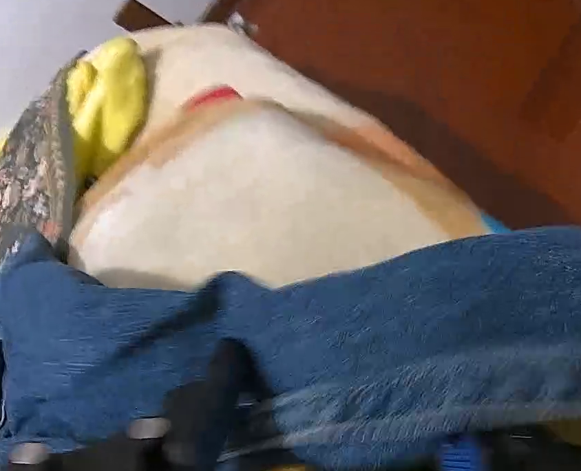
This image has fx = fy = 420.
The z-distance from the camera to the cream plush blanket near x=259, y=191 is 0.20 metres.
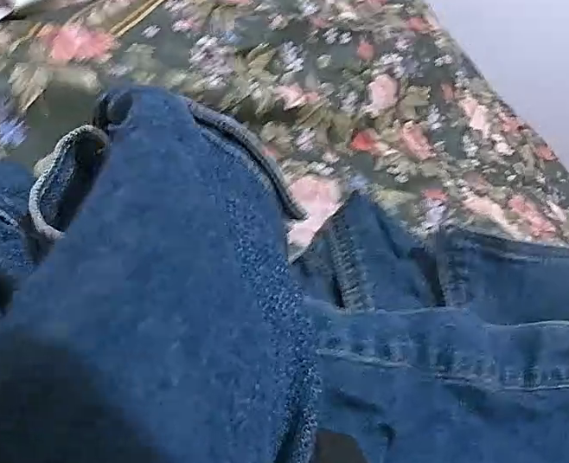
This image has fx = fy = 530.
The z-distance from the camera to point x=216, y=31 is 0.42 metres.
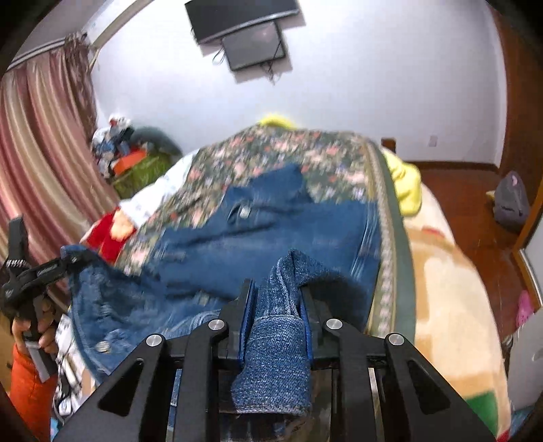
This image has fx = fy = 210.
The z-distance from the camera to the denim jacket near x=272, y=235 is 0.35 metres.
